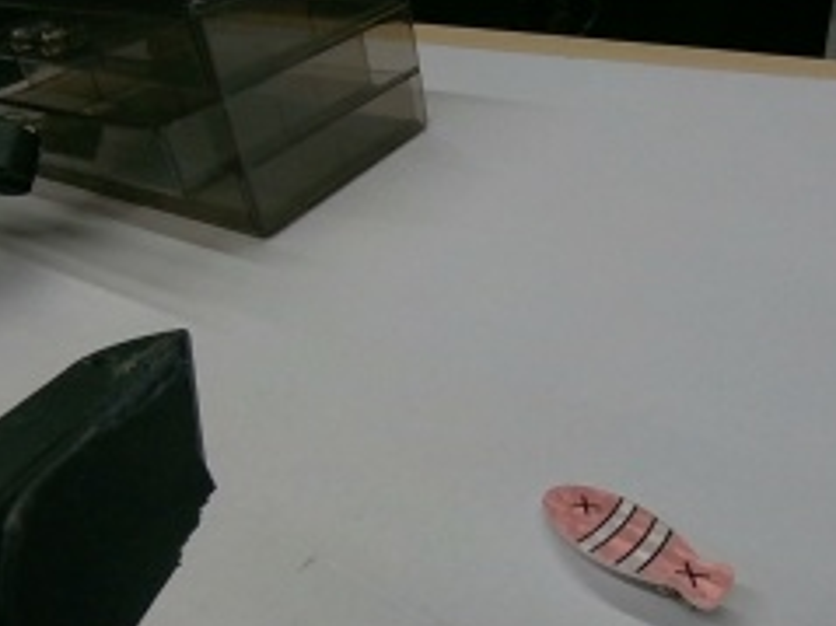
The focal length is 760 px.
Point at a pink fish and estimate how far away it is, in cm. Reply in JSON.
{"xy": [606, 526], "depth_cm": 19.6}
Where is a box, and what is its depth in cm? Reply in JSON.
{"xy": [197, 57], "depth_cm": 29.9}
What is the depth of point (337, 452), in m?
0.235
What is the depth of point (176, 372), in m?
0.078
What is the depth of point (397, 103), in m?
0.401
